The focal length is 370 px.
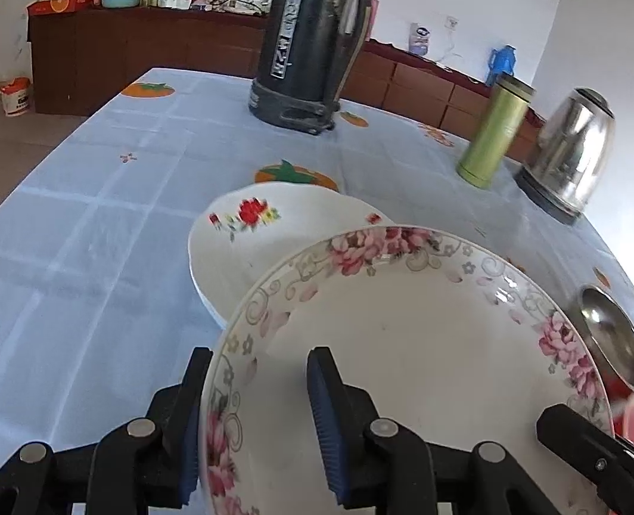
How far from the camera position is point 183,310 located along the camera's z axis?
0.229 metres

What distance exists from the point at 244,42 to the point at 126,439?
2227 millimetres

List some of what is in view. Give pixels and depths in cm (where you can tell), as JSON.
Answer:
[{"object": "green bottle", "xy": [493, 132], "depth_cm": 49.1}, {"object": "dark thermos flask", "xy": [314, 19], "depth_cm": 39.4}, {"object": "steel kettle", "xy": [567, 157]}, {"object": "wooden sideboard", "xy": [148, 50], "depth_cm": 180.4}]

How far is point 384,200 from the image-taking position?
1.348ft

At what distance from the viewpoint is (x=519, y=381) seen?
0.151 meters

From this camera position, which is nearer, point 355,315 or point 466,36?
point 355,315

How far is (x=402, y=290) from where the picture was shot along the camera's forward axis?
0.522 feet

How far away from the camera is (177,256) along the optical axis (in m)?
0.262

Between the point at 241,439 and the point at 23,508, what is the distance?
0.068 meters

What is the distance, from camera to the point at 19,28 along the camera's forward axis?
1.756 meters

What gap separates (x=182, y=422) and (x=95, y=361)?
0.145 meters

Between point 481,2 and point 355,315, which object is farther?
point 481,2

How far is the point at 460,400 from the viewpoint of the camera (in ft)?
0.463

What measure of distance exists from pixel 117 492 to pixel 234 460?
4.6 centimetres

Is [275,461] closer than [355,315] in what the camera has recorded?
Yes

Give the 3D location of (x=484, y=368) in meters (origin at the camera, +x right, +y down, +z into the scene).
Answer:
(0.079, 0.050, 0.153)

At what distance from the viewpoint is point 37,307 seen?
19.0 centimetres

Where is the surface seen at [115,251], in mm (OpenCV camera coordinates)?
(-151, -5, 247)
